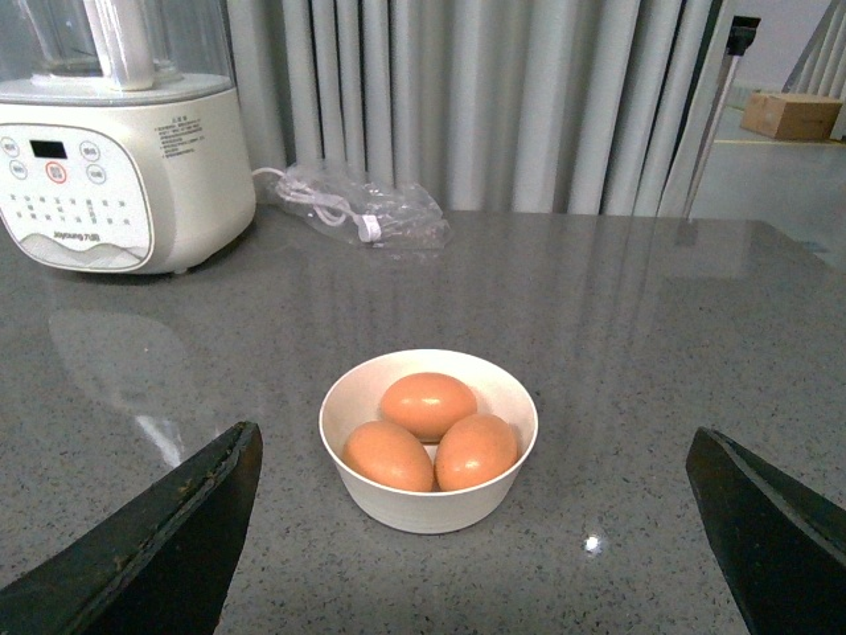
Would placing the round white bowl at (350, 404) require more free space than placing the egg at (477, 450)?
yes

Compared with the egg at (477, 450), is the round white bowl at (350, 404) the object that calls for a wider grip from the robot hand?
yes

